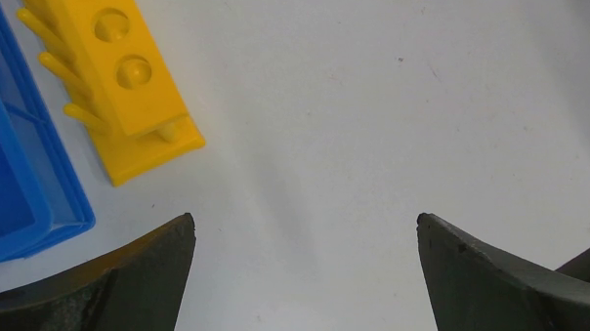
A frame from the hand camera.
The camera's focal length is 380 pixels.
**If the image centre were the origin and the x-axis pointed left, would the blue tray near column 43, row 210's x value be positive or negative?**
Positive

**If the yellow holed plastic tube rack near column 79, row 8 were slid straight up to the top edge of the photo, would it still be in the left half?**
Yes

